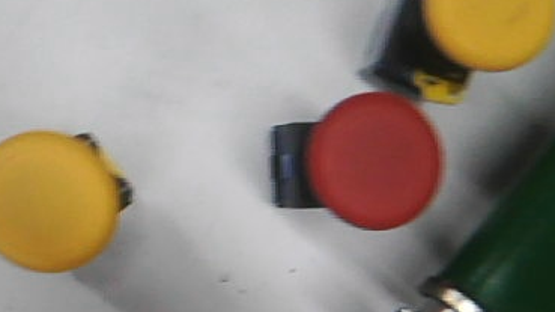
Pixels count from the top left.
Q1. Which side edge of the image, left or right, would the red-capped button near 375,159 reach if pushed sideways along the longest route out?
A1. left

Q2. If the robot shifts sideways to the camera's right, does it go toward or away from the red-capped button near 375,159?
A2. toward

